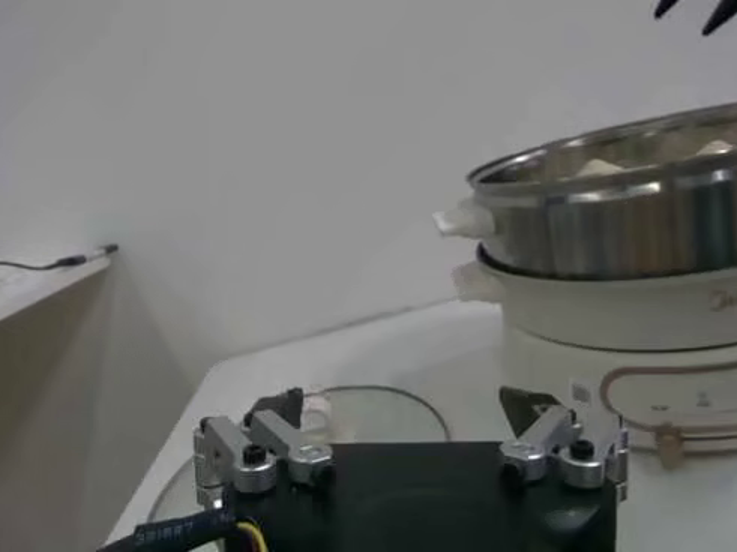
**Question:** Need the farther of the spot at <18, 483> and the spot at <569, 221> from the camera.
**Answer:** The spot at <18, 483>.

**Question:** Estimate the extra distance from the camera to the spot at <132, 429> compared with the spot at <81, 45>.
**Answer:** Around 160 millimetres.

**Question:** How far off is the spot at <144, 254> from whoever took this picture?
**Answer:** Around 767 millimetres.

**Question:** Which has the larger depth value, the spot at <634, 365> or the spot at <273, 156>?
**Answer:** The spot at <273, 156>.

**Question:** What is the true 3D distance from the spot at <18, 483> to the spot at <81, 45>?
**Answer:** Around 747 millimetres.

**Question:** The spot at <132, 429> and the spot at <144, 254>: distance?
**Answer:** Around 315 millimetres.

